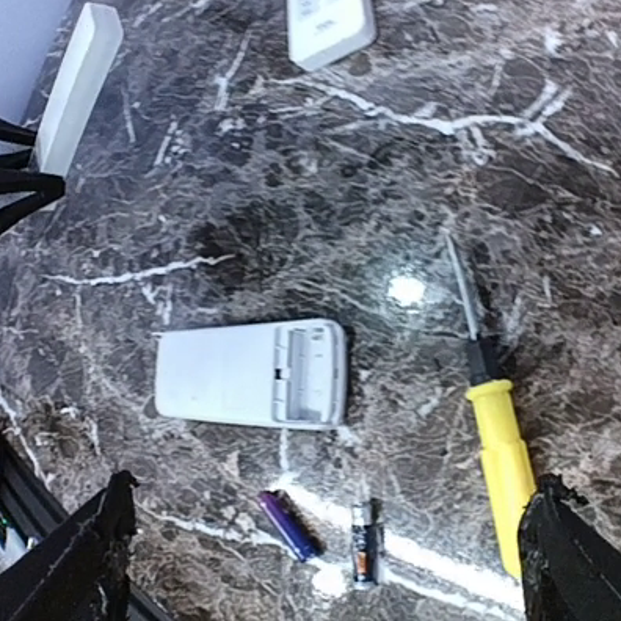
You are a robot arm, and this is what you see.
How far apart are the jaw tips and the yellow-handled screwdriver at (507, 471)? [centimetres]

12.0

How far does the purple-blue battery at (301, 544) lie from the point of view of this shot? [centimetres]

23.9

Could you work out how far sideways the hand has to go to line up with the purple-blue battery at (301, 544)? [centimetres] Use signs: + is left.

1.2

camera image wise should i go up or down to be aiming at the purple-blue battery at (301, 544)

down

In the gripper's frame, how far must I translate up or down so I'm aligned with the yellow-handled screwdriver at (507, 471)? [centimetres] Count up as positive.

-6.8

